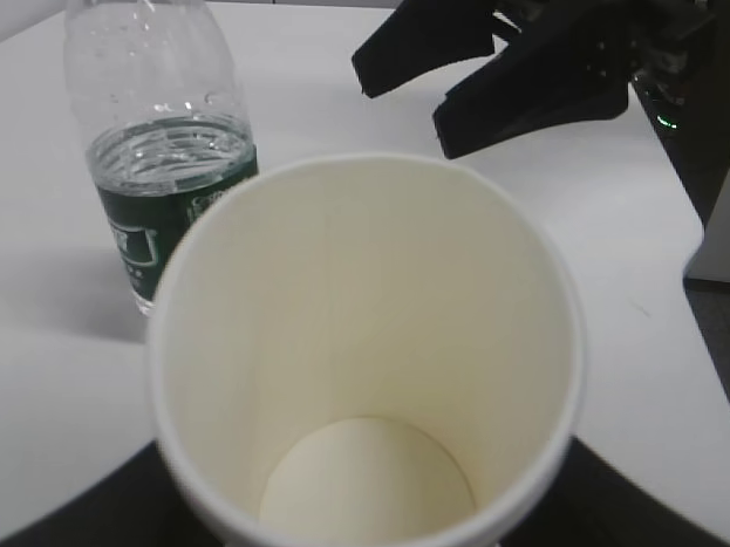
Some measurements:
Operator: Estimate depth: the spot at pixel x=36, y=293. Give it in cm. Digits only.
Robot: 28.1
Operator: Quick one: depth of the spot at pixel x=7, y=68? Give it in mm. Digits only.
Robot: 529
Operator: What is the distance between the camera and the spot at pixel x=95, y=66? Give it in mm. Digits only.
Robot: 194
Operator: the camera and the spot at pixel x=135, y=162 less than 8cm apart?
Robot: no
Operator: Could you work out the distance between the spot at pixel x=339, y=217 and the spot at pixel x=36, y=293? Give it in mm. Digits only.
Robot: 227
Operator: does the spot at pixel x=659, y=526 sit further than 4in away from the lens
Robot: no
